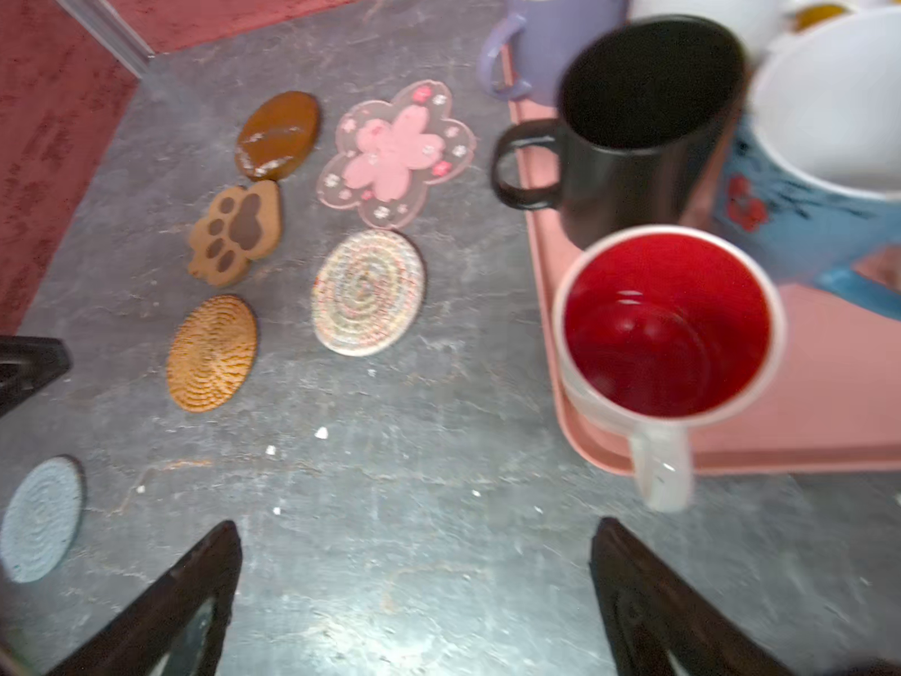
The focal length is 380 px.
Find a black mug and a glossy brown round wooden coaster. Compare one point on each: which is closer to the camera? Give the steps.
Black mug: at (651, 85), depth: about 21.1 cm
Glossy brown round wooden coaster: at (276, 139), depth: about 41.7 cm
Depths: 21.1 < 41.7
Closer: black mug
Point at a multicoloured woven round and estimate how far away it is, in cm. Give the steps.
Pixel: (370, 280)
Edge pixels: (368, 231), (368, 354)
Apparent span = 354 - 231 = 123 px
Real span: about 10.5 cm
Depth = focal length * real span / apparent span = 380 * 10.5 / 123 = 32.4 cm
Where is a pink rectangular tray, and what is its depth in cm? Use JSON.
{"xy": [854, 409], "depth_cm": 19.2}
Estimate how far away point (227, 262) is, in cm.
39.2
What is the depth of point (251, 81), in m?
0.495
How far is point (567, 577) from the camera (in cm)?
21.5
